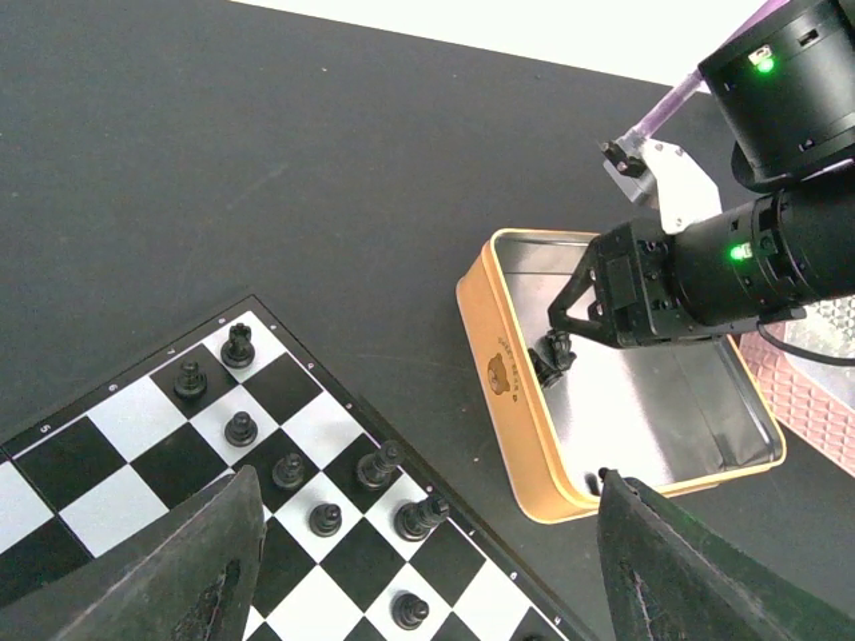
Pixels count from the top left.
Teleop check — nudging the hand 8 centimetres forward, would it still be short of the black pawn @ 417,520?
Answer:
Yes
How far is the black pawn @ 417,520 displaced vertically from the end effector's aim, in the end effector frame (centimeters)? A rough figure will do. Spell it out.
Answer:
Down twelve centimetres
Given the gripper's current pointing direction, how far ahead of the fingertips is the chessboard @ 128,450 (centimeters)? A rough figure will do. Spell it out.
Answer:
Twelve centimetres
